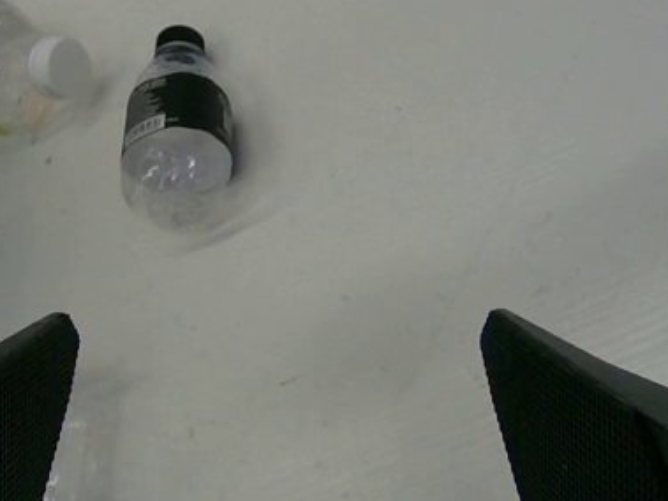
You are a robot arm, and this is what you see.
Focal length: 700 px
Operator: What's the grasp width for the bottle near 178,138 in inches?
Robot: 2.3 inches
Operator: How far does the camera sit from the bottle near 178,138 in inches?
Robot: 14.5 inches
